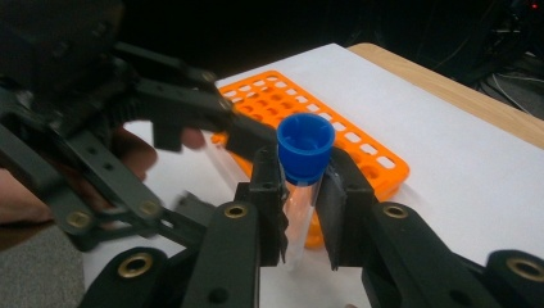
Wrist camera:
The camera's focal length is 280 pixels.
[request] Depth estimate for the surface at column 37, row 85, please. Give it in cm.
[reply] It's about 11.6 cm away.
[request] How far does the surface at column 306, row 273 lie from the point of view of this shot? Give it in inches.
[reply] Estimated at 9.6 in.
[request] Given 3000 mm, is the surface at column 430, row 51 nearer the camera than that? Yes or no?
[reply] yes
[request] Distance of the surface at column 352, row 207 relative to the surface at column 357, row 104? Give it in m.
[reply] The distance is about 0.375 m.
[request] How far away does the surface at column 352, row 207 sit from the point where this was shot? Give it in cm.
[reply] 7.1 cm, roughly.
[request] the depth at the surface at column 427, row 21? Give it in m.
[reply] Roughly 1.307 m.
